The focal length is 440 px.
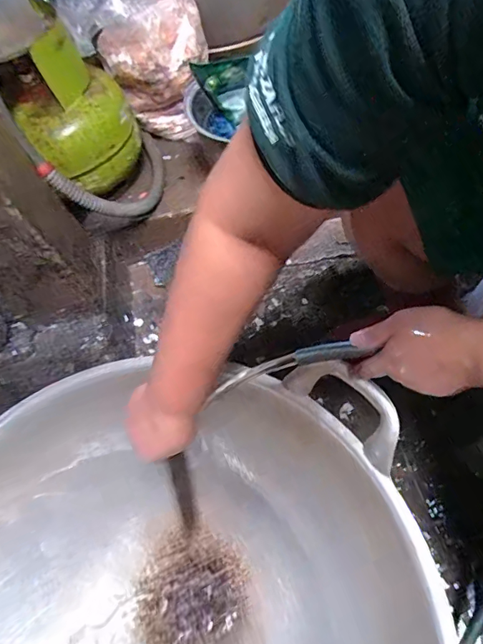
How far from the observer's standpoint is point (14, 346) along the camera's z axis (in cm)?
77.3

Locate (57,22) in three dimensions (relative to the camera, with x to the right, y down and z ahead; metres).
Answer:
(-0.286, -0.487, 0.737)

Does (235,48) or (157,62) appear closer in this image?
(157,62)

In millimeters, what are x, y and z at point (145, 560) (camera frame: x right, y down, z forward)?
(-137, 360, 737)

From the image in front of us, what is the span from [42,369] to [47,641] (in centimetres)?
38.1

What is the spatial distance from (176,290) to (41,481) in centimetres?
44.3

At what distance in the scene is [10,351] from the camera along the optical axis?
771mm

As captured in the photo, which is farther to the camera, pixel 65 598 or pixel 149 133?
pixel 149 133

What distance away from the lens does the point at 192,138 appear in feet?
3.173

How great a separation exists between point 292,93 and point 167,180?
735 millimetres

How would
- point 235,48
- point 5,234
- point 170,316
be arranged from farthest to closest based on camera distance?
point 235,48 → point 5,234 → point 170,316

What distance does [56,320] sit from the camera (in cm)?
79.1

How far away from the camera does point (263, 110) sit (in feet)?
0.835

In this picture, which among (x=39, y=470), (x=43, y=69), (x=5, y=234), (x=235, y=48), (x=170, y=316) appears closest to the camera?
(x=170, y=316)

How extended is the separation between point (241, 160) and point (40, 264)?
0.440 m

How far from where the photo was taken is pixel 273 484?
66.2 cm

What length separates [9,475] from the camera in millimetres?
671

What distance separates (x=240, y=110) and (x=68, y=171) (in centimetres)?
31.8

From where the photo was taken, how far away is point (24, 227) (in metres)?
0.603

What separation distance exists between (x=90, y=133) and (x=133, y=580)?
2.355 ft

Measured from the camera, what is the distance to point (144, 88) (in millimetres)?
853

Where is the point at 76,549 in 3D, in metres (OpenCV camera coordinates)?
(-0.231, 0.329, 0.720)

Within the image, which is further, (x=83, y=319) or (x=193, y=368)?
(x=83, y=319)
